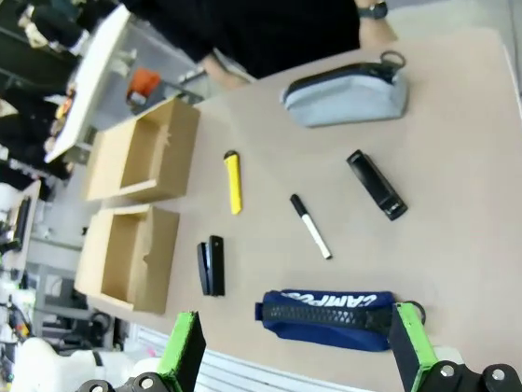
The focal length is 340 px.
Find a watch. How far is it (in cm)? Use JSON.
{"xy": [378, 13], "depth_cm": 57.6}
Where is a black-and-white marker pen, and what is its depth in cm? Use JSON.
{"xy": [295, 200], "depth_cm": 59.2}
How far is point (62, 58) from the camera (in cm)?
517.8
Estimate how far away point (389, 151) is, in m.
0.516
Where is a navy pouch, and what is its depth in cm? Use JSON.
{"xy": [351, 320], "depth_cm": 40.4}
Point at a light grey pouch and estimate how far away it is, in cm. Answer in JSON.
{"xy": [360, 91], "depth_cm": 48.8}
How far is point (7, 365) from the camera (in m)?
2.011
